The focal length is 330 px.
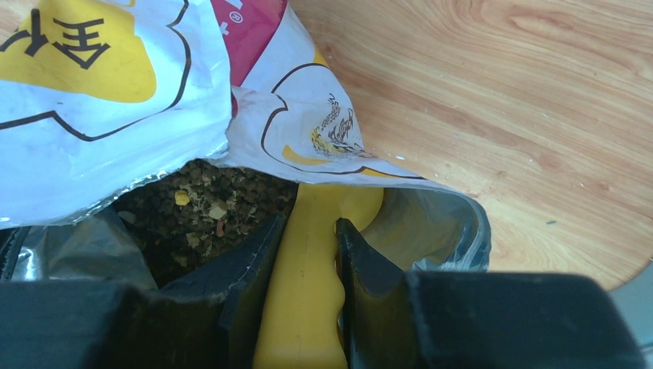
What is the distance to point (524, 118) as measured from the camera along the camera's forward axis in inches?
11.40

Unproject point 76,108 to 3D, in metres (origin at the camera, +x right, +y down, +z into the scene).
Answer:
(-0.072, -0.021, 0.095)

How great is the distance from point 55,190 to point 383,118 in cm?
27.2

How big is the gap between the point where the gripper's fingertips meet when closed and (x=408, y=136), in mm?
200

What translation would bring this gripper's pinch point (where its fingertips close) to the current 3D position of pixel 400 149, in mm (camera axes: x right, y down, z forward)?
(81, -50, 173)

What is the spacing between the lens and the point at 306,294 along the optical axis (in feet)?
0.297

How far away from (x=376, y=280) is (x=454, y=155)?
26.5 cm

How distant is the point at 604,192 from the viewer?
0.947 feet

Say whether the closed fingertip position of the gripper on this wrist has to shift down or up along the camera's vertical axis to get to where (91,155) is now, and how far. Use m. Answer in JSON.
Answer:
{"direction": "up", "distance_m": 0.026}

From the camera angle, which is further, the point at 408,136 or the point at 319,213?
the point at 408,136

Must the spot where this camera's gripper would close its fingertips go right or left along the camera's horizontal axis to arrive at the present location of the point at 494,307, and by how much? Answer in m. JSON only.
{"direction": "right", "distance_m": 0.023}

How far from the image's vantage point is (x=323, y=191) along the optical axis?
0.156 meters

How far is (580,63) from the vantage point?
0.270 metres

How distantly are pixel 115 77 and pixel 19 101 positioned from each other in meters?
0.024

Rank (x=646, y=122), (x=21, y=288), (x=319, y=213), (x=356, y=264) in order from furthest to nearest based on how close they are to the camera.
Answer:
1. (x=646, y=122)
2. (x=319, y=213)
3. (x=356, y=264)
4. (x=21, y=288)

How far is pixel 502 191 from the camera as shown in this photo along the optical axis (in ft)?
1.014

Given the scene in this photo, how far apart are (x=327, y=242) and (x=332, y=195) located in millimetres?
41

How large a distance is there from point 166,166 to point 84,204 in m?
0.024

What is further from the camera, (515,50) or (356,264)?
(515,50)

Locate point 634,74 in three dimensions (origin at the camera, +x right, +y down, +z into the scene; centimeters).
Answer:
(25.0, -8.6, 26.3)

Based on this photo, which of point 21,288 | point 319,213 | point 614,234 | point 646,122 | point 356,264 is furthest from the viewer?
point 614,234

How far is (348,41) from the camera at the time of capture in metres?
0.309

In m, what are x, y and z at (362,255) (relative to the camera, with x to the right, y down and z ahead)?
(0.011, 0.021, 0.096)

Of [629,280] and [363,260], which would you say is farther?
[629,280]

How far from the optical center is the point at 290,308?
0.086 metres

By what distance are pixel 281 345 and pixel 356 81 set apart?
0.278m

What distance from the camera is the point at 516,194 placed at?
0.307 m
